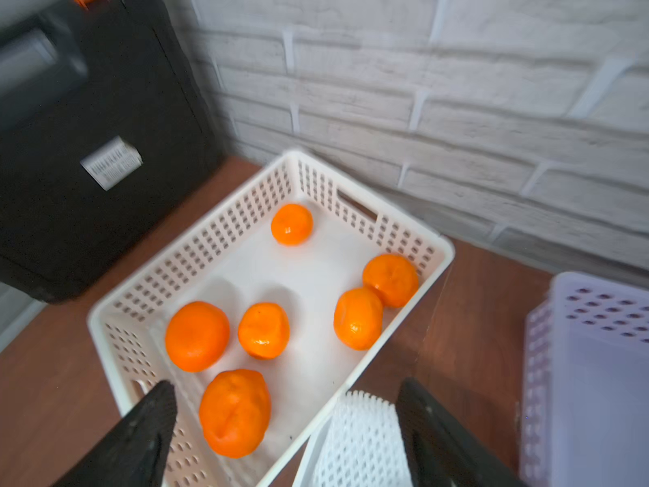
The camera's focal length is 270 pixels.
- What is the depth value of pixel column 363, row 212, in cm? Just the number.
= 39.8
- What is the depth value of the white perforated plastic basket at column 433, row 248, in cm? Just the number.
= 31.8
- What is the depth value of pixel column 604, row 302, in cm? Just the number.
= 29.1
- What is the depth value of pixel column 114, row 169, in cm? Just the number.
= 34.1
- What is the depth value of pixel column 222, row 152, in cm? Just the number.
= 49.0
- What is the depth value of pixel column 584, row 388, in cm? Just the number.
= 30.3
